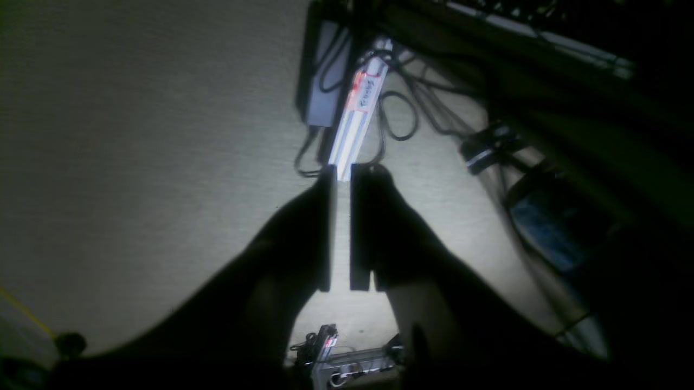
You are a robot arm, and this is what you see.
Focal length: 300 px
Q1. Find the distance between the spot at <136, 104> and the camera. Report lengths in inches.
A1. Estimated at 21 in.

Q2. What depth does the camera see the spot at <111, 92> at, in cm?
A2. Its depth is about 53 cm.

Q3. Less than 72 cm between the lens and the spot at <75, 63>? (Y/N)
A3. Y

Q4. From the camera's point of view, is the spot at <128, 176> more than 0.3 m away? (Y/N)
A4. Y

